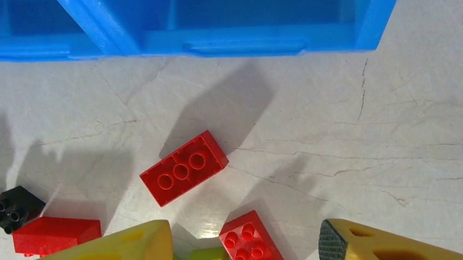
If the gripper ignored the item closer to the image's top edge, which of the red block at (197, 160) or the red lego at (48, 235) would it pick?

the red lego

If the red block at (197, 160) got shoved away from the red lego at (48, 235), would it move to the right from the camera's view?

yes

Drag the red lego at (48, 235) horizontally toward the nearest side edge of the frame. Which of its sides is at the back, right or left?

right

